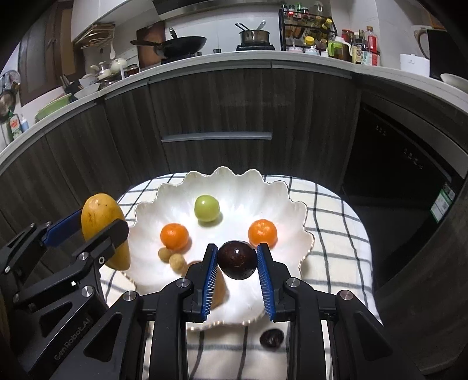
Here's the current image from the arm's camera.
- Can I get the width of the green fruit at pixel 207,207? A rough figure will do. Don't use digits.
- two inches
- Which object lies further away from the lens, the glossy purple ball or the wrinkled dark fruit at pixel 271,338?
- the wrinkled dark fruit
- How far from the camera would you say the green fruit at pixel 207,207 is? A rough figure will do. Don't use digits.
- twelve inches
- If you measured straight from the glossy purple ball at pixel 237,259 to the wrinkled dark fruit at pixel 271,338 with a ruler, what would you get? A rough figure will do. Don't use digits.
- six inches
